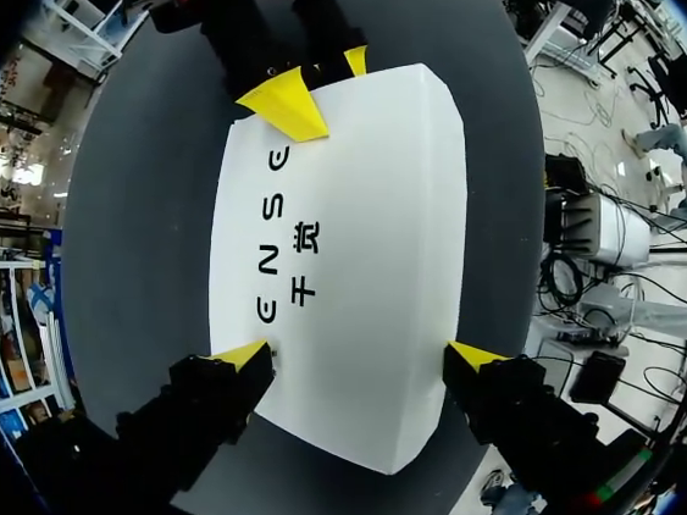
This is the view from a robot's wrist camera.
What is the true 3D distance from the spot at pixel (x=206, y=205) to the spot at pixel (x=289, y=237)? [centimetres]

About 13.4 cm.

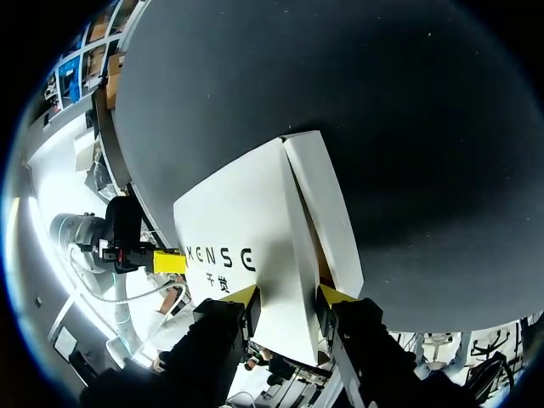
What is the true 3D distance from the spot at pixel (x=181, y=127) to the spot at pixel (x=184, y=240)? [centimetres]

About 14.2 cm.

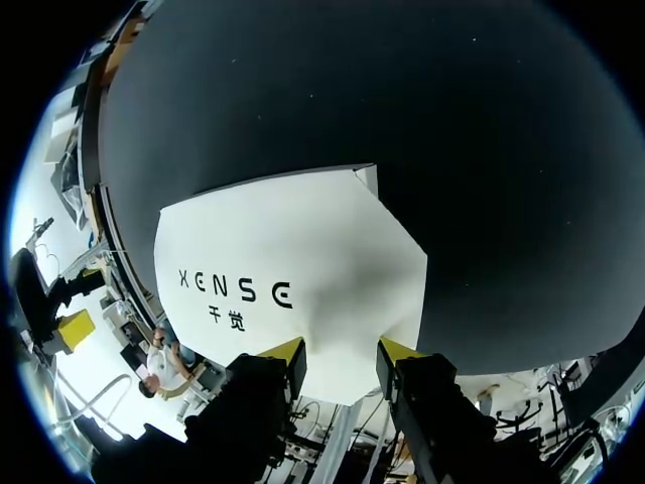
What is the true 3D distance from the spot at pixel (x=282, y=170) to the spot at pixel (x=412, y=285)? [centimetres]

About 11.6 cm.

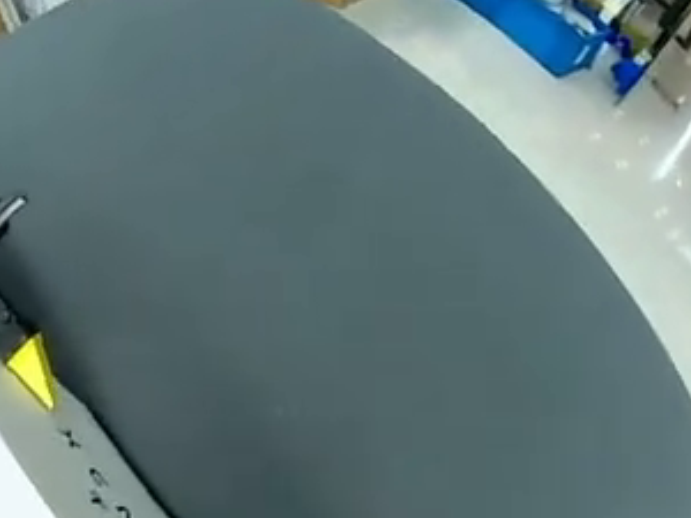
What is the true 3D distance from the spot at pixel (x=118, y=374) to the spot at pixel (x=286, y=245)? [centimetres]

About 17.5 cm.

